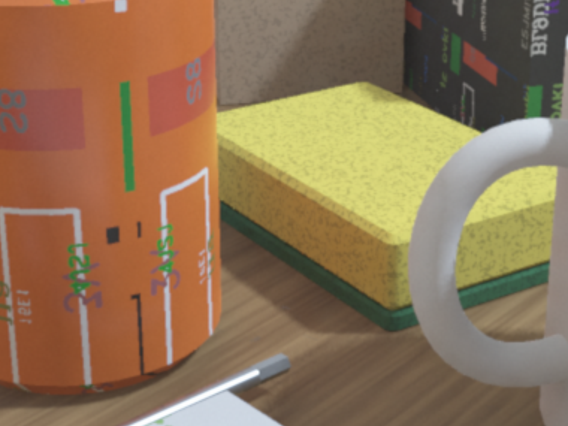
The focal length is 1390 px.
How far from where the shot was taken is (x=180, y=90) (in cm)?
32.0

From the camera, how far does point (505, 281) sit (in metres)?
0.39

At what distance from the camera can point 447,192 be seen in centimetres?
28.6

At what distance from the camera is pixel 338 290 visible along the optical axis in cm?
38.5

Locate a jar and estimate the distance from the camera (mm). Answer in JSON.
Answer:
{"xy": [63, 117], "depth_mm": 307}

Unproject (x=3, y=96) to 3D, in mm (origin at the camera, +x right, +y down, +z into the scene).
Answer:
(-62, -26, 305)

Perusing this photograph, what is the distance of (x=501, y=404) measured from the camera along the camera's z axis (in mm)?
337

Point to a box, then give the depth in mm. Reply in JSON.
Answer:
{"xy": [305, 3], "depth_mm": 525}

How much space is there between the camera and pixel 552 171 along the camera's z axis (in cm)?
39.9

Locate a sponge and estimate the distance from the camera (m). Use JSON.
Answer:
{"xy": [365, 195], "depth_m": 0.384}

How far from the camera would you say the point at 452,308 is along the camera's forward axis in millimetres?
297

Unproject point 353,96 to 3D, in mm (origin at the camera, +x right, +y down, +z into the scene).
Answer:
(23, -38, 460)

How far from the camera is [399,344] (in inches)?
14.34
